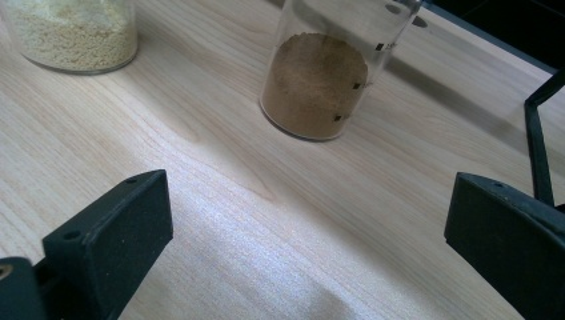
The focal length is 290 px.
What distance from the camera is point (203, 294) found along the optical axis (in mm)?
101

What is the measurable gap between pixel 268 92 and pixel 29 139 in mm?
111

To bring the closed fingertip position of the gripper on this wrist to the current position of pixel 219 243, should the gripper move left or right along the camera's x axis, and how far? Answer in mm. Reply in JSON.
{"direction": "left", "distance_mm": 34}

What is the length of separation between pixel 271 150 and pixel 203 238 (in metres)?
0.060

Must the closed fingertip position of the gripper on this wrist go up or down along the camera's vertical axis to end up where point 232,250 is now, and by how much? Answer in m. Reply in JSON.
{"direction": "down", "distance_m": 0.027}

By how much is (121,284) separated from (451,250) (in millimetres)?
148

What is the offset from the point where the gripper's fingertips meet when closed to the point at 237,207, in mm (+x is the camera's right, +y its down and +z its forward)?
(-28, 12, 15)

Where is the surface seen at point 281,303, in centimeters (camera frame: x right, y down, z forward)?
(0.0, 5.2, 10.6)

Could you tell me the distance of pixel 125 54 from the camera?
159mm

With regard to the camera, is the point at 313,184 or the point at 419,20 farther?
the point at 419,20

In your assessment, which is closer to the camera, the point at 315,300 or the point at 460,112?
the point at 315,300

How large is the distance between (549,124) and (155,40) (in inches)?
14.38

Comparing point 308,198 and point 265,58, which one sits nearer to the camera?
point 308,198

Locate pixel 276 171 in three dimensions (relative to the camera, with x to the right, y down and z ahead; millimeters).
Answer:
(-2, 5, 146)

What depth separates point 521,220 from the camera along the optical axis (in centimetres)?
6.2

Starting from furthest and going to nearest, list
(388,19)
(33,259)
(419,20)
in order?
(419,20) > (388,19) > (33,259)

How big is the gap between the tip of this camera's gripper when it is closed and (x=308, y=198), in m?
0.031

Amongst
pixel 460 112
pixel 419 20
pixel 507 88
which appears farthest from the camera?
pixel 419 20

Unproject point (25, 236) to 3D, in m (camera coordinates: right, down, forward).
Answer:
(-0.086, 0.025, 0.096)

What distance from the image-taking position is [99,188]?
0.375ft

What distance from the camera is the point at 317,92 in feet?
0.473

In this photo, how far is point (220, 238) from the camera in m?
0.116

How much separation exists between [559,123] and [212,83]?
1.138ft

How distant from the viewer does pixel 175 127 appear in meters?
0.146

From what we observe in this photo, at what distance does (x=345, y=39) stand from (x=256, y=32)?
131mm

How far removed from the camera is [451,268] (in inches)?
5.45

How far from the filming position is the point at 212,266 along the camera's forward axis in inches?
4.25
